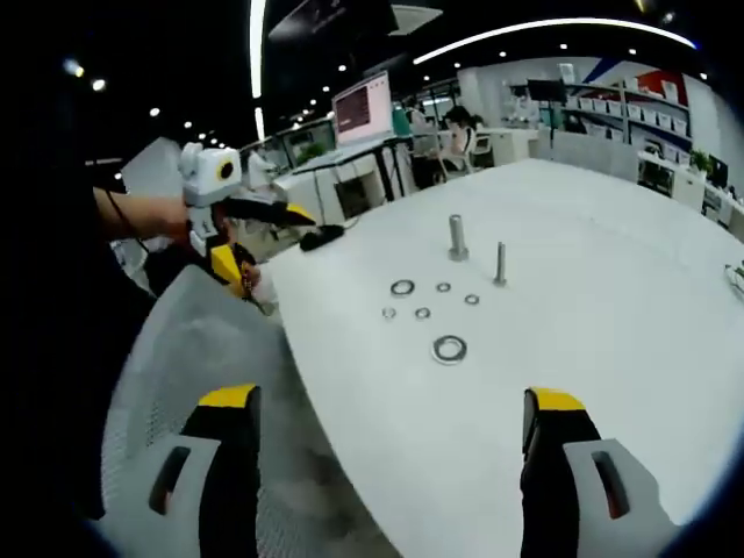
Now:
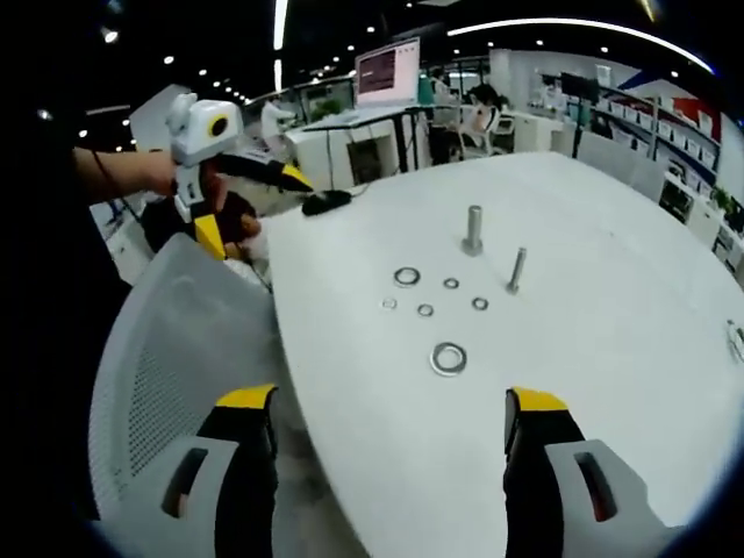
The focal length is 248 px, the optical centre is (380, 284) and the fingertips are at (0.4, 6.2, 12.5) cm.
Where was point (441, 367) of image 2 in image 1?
[442, 357]
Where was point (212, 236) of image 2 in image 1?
[228, 263]
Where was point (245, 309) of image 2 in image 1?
[258, 338]
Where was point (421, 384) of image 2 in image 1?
[424, 377]
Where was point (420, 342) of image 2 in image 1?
[420, 340]
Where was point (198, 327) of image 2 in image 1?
[215, 359]
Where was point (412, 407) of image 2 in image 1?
[420, 398]
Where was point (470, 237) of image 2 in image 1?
[455, 245]
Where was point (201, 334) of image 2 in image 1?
[218, 365]
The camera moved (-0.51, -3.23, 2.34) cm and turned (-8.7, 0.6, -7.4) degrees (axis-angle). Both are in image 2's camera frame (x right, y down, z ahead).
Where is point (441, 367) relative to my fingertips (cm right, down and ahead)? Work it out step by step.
Match in image 1: (442, 357)
Lens distortion: small
Without the rotation = (442, 357) rotated by (8.7, -0.6, 7.4) degrees = (430, 324)
Shift in y = 324 − 367 = -43 px
Pixels from centre = 324 − 284 = 40 px
Depth = (focal length × move down − pixels from centre × move ahead) / shift = (248 × (-3.23) − 40 × 2.34) / (-43) = (-801.04 − 93.6) / (-43) = -894.64 / (-43) = 20.8 cm
Right of the camera ≈ 5.4 cm
Down from the camera ≈ 7.5 cm
Offset = (right, down, depth) − fingertips = (5.4, 7.5, 20.8) − (0.4, 6.2, 12.5) = (5.0, 1.3, 8.3) cm
Would closing now pinch that exact spot? no
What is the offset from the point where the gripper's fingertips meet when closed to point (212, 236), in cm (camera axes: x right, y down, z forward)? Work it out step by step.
Match in image 1: (228, 263)
Lens distortion: noticeable, but triangulation still works here
Without the rotation = (228, 263) rotated by (8.7, -0.6, 7.4) degrees = (226, 204)
Shift in y = 204 − 236 = -32 px
Pixels from centre = 204 − 284 = -80 px
Depth = (focal length × move down − pixels from centre × move ahead) / shift = (248 × (-3.23) − (-80) × 2.34) / (-32) = (-801.04 − (-187.2)) / (-32) = -613.84 / (-32) = 19.2 cm
Right of the camera ≈ -15.9 cm
Down from the camera ≈ -4.5 cm
Offset = (right, down, depth) − fingertips = (-15.9, -4.5, 19.2) − (0.4, 6.2, 12.5) = (-16.3, -10.7, 6.7) cm
Would closing now pinch that exact spot? no
